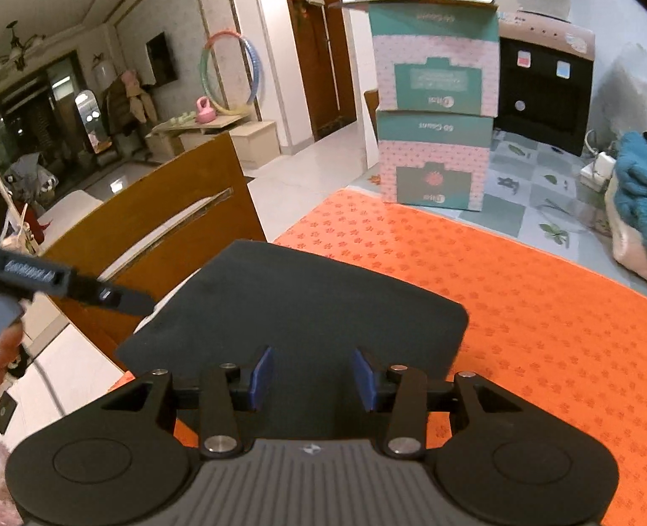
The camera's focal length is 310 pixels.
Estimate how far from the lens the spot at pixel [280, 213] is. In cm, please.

I'd say 198.9 centimeters.

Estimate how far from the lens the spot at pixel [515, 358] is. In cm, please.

I'd say 25.4 centimeters.

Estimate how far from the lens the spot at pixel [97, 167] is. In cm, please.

I'd say 358.9 centimeters.

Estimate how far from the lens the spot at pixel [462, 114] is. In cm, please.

I'd say 34.7 centimeters.

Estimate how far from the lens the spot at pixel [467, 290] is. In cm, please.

I'd say 32.6 centimeters.

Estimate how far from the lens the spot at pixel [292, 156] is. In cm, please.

I'd say 273.6 centimeters.

